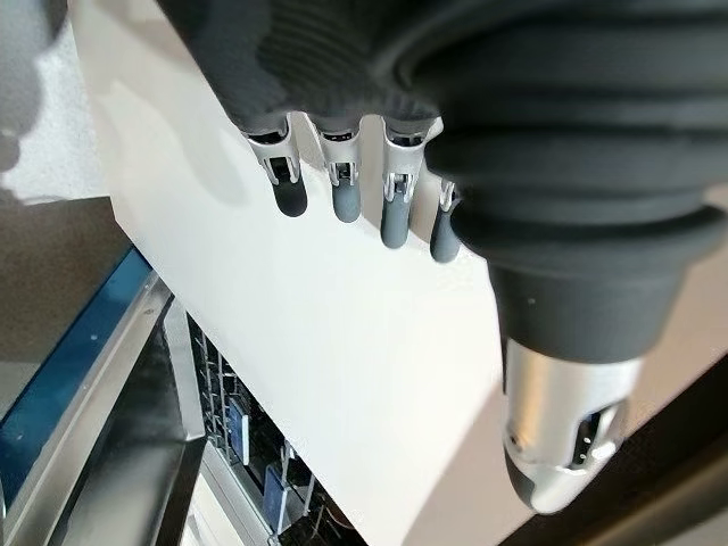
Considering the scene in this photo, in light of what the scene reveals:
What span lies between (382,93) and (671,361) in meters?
0.113

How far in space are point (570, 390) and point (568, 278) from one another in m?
0.024

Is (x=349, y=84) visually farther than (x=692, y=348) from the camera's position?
No

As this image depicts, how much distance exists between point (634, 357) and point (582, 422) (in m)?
0.017

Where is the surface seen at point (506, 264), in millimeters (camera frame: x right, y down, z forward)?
(23, -5, 61)

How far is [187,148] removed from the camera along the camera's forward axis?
11.43 inches

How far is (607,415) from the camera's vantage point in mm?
68

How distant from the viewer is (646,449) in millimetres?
128

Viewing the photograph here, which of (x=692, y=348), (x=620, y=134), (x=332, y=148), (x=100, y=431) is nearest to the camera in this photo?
(x=620, y=134)

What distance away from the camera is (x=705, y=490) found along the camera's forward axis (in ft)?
0.392

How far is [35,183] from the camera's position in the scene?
54.6 cm

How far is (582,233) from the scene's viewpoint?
5.2cm

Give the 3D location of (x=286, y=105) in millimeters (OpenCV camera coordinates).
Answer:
(-21, -46, 88)

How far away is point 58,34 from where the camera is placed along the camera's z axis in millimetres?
500

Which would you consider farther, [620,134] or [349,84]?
[349,84]

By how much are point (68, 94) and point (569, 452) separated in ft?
2.456

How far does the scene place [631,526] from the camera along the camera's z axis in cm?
14.1

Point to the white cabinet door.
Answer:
(330, 341)
